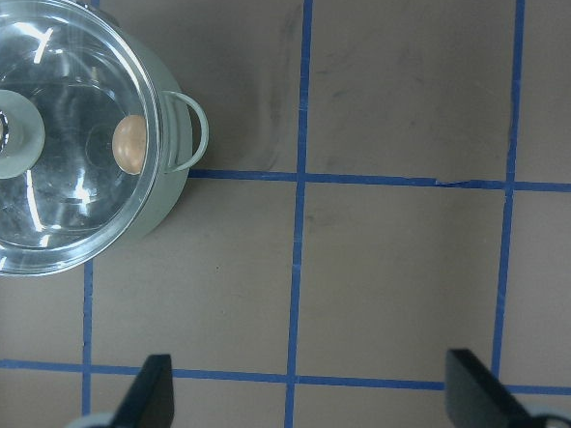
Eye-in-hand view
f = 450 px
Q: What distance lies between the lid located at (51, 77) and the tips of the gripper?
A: 0.418m.
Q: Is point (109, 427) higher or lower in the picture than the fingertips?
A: Lower.
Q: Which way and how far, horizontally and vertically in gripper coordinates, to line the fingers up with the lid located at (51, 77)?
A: 0.237m left and 0.151m up.
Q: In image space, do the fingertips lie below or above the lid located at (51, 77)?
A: Below.
